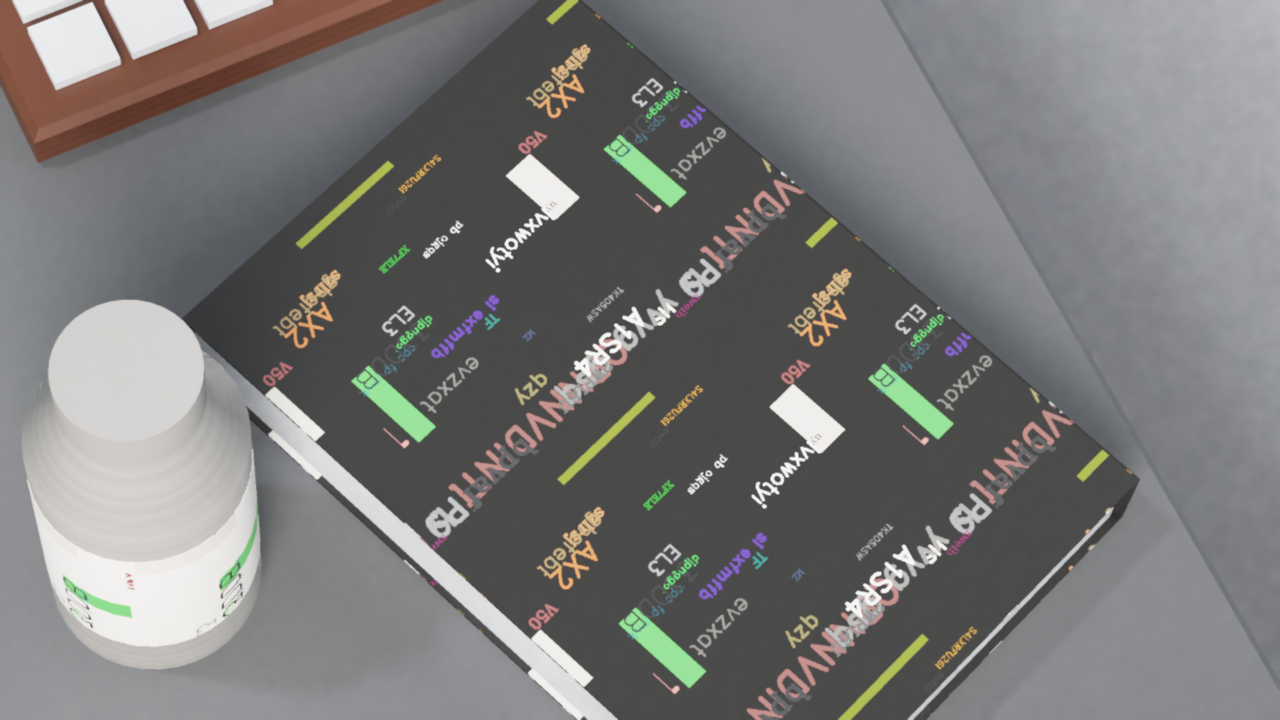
How far are pixel 213,288 and the bottle at 143,488 from each other in cm? -> around 12.3 cm
Report the depth value at pixel 836,303. I need it in cm. -> around 85.0 cm
So how far away from us is the bottle at 143,488 in this picture in cm? -> around 75.2 cm
